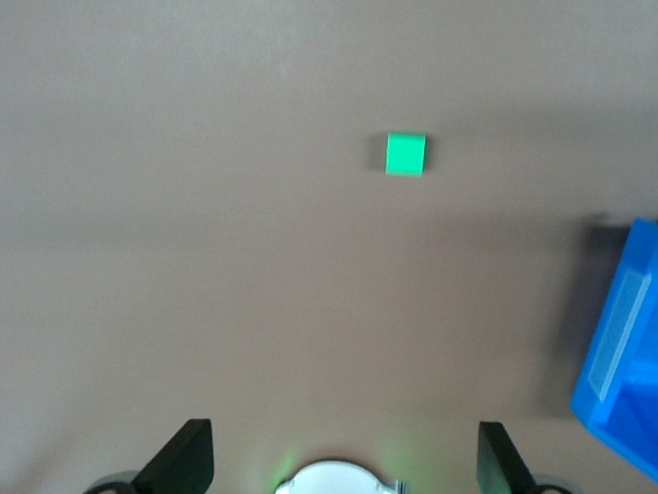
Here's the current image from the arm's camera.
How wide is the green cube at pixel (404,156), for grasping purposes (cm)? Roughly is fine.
4 cm

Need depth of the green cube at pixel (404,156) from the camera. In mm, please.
437 mm

